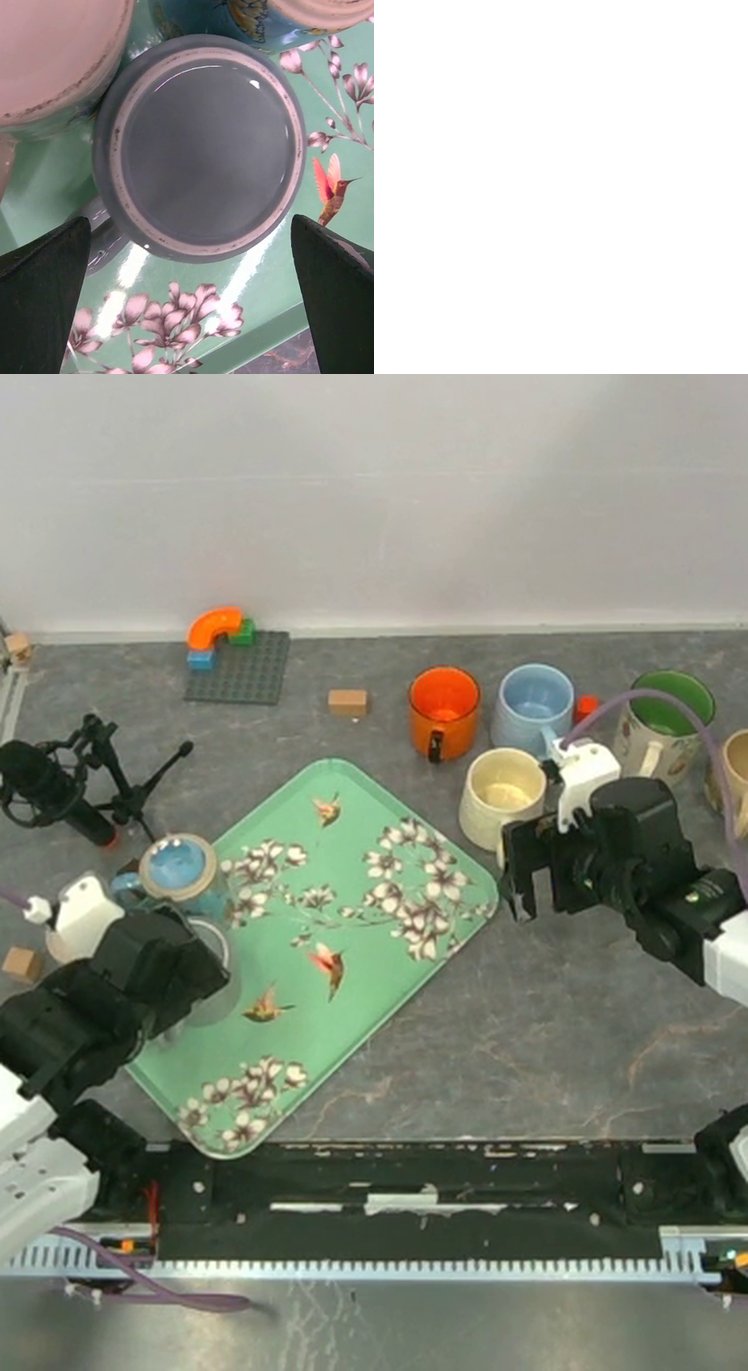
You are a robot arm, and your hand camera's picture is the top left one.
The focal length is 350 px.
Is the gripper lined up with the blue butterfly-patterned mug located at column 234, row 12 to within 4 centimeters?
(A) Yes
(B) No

B

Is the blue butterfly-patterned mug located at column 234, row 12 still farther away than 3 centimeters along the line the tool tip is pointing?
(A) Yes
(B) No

A

